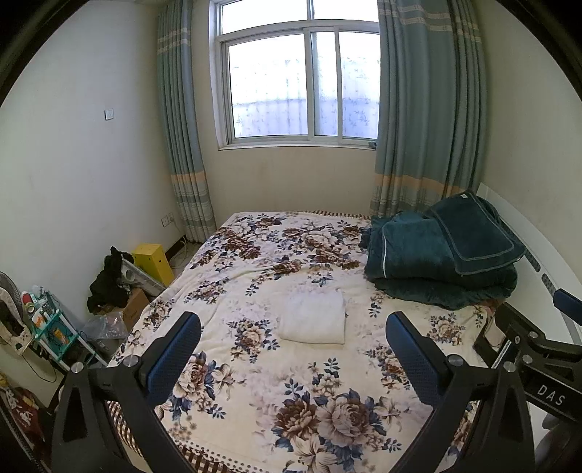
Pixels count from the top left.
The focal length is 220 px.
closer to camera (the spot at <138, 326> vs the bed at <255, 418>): the bed at <255, 418>
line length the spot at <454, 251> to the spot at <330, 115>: 1363 millimeters
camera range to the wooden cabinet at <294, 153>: not in frame
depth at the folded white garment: 886 millimeters
